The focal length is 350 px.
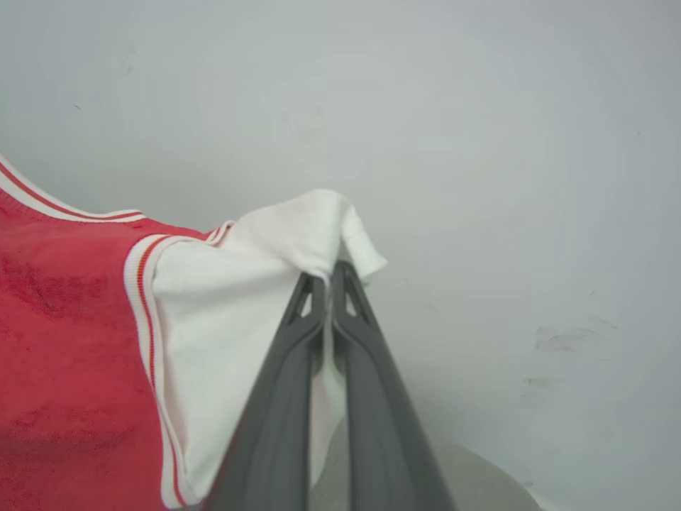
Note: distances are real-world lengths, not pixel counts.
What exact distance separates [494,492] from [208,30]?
2.220 ft

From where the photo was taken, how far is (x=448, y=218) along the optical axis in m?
0.465

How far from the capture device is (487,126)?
401 millimetres

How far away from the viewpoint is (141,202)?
0.591 m

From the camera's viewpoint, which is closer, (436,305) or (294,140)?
(294,140)

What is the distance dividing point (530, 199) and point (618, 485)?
0.587m

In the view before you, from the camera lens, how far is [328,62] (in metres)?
0.411

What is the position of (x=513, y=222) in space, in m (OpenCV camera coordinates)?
(0.217, -0.042, 0.446)

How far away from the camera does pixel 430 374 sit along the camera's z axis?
0.606 metres

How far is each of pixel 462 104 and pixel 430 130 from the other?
44 mm

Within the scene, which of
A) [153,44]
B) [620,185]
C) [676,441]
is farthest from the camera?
[676,441]

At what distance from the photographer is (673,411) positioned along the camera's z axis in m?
0.518

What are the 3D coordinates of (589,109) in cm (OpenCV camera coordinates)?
(26.2, -15.4, 36.8)

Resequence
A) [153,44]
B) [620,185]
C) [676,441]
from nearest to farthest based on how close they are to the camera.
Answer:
[620,185] < [153,44] < [676,441]

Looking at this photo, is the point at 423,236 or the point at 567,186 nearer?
the point at 567,186

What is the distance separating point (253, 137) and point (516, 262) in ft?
1.303

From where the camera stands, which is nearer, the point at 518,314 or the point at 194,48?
the point at 194,48

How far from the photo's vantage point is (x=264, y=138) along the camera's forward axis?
1.567ft

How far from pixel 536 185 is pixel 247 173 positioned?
1.262 feet

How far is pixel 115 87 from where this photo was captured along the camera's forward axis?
0.500 m

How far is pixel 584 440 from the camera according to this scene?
0.589m

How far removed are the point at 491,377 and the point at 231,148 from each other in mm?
544

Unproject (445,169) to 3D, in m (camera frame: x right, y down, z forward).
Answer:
(0.130, -0.107, 0.436)
